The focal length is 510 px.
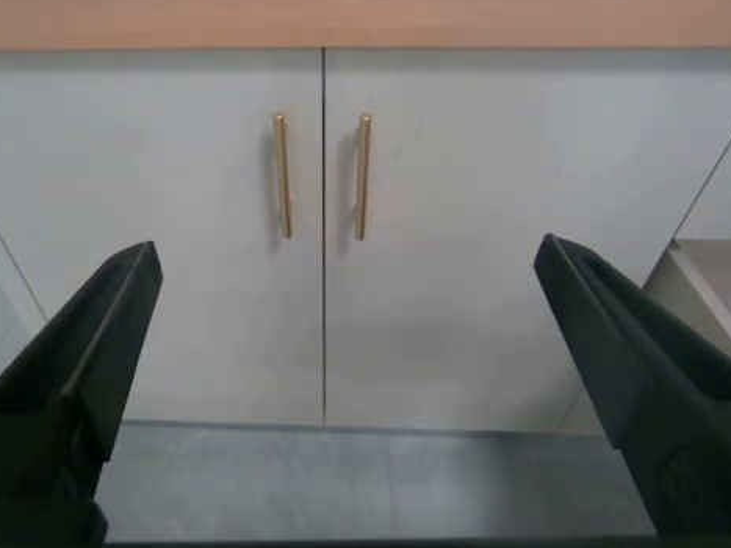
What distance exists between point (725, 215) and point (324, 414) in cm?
61.0

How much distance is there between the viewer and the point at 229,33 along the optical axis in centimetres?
42.4

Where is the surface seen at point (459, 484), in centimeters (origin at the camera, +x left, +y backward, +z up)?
(-16.5, -93.0, -38.0)

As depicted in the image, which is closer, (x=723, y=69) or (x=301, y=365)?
(x=723, y=69)

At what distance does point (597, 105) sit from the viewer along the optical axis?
493mm

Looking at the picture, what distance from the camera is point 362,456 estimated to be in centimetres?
95.0

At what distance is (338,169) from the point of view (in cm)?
52.8

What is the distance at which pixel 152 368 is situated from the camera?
0.749 m

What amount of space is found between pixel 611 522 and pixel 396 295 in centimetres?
60.2

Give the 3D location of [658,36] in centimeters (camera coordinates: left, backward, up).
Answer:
(-24.3, -45.2, 19.9)

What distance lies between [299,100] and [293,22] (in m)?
0.067

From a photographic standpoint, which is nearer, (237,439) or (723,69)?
(723,69)

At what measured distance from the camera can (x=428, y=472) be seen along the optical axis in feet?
3.086

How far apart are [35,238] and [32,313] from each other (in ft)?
0.489

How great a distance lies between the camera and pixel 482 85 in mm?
472

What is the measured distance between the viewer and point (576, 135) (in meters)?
0.514

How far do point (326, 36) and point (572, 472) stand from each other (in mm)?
875

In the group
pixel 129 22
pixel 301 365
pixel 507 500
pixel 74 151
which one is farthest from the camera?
pixel 507 500

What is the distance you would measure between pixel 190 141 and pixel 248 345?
32.6cm

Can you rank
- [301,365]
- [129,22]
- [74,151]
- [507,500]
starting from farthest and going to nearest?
[507,500] → [301,365] → [74,151] → [129,22]

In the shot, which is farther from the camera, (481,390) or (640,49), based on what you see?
(481,390)

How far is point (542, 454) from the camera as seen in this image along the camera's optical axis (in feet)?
3.217

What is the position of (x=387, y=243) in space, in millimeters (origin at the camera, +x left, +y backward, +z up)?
(-22, -600, 35)
